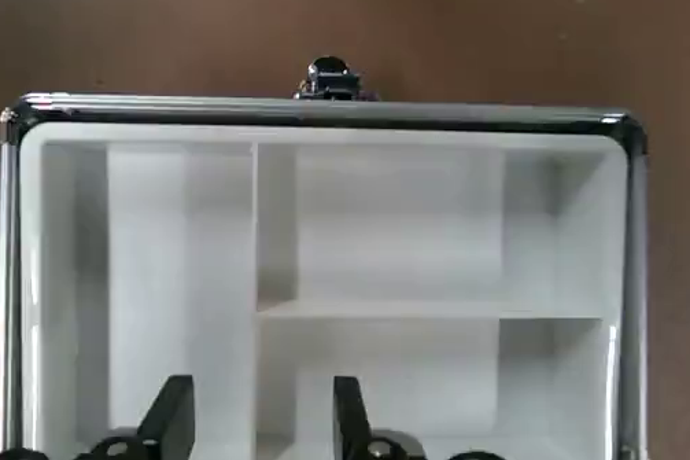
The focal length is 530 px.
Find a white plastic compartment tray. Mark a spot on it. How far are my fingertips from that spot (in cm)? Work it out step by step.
Where the fingertips would meet: pixel (265, 402), depth ≈ 15.6 cm
White plastic compartment tray: pixel (442, 267), depth ≈ 23.2 cm
Ahead = object depth - fingertip depth = 23.2 - 15.6 = 7.6 cm
Right of the fingertips ≈ 7.3 cm
Down from the fingertips ≈ -3.5 cm
Straight-line distance = sqrt(ahead^2 + right^2 + down^2) = sqrt(7.6^2 + 7.3^2 + (-3.5)^2) = 11.1 cm
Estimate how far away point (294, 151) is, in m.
0.224
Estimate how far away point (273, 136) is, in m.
0.202
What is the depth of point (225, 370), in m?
0.235
